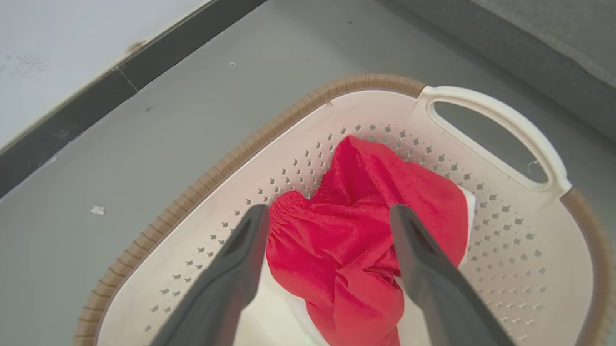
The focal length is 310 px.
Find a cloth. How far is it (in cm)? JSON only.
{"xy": [332, 259], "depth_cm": 24.1}
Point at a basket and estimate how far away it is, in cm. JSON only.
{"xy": [538, 268], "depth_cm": 21.5}
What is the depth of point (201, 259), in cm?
22.7
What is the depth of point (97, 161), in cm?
35.6
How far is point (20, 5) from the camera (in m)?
0.254
